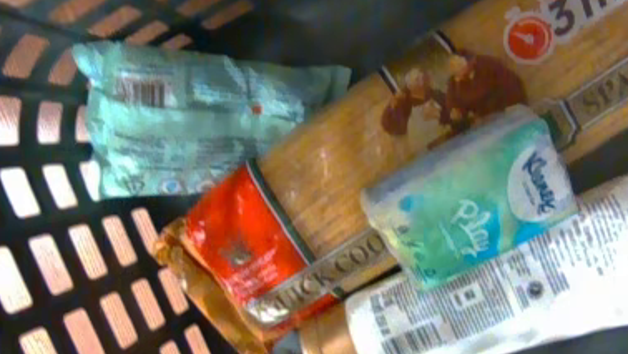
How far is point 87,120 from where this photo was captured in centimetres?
25.8

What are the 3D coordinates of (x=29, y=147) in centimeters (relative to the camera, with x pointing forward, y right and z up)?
(23.9, -12.5, 1.3)

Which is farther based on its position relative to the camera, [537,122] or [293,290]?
[293,290]

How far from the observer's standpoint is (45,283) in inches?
8.76

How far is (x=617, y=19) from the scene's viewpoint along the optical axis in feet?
0.712

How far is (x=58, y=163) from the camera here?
0.827 feet

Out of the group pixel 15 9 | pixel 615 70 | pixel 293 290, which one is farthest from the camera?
pixel 293 290

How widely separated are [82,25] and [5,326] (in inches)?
4.84

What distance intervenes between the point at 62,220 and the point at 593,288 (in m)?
0.239

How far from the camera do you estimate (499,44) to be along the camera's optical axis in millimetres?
226

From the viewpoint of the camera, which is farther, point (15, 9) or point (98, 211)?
point (98, 211)

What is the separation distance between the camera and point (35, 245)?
8.87 inches

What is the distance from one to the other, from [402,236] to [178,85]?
12.3 cm

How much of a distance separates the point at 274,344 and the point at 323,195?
9.7cm

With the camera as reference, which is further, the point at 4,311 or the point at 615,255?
the point at 615,255

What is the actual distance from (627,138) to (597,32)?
0.198ft

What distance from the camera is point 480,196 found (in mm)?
204

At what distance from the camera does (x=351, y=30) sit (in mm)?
278

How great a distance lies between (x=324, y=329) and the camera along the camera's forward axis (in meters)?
0.259

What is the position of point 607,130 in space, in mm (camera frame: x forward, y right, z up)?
(230, 125, 20)

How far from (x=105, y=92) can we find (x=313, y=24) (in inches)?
4.21

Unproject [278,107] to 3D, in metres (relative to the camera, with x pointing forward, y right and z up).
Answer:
(0.268, -0.017, 0.034)

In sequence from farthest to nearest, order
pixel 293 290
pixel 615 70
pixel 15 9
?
pixel 293 290
pixel 615 70
pixel 15 9
